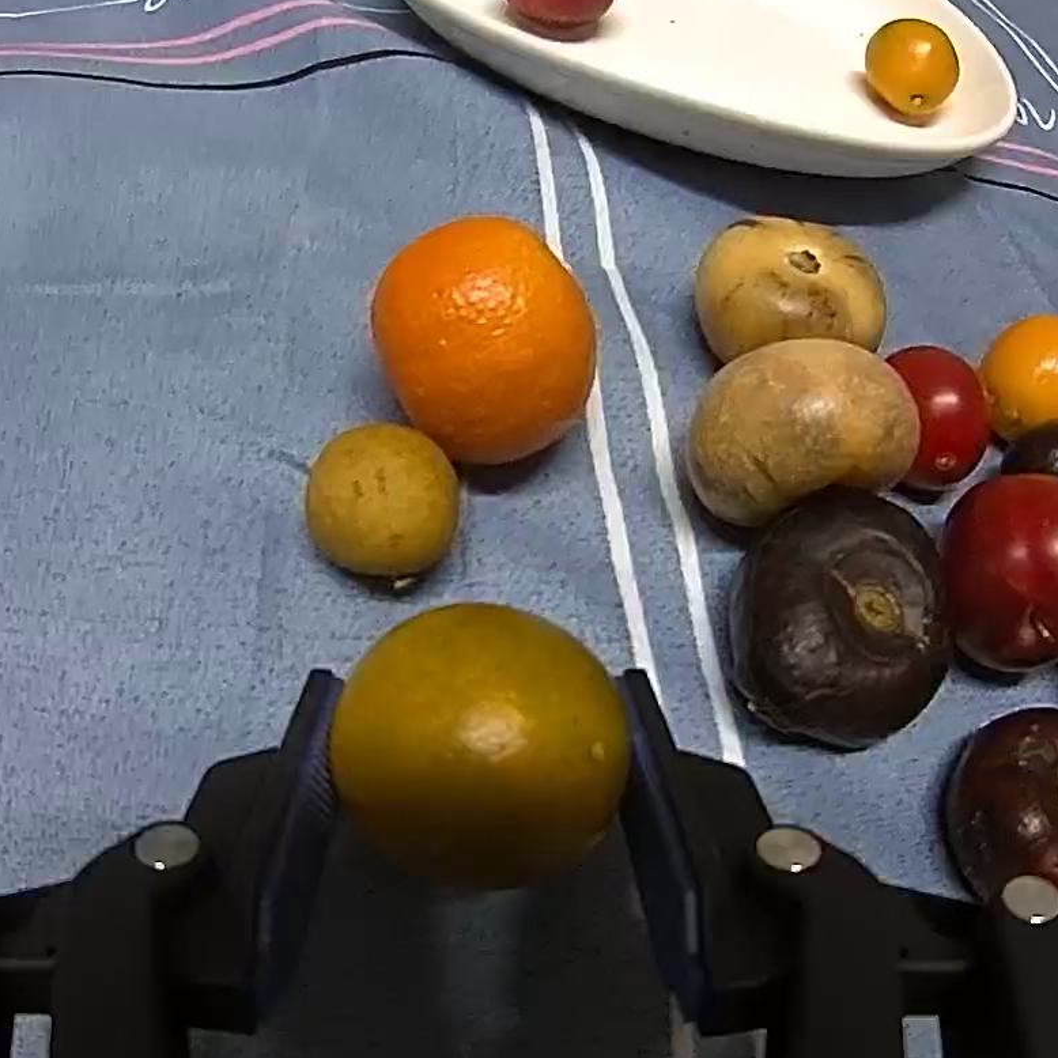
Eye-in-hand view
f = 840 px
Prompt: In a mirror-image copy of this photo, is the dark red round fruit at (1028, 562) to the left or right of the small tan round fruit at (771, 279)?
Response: Left.

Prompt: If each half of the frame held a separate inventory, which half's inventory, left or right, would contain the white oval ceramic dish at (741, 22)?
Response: Right.

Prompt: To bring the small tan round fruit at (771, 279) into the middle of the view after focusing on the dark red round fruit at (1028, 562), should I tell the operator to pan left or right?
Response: Left.

